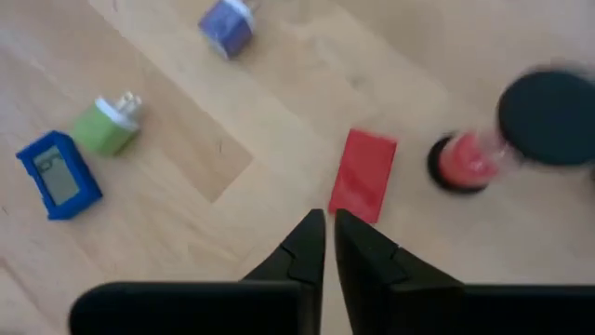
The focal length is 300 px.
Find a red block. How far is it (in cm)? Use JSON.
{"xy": [362, 174], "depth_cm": 21.4}
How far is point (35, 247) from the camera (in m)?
0.232
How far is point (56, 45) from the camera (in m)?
0.265
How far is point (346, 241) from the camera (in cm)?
8.6
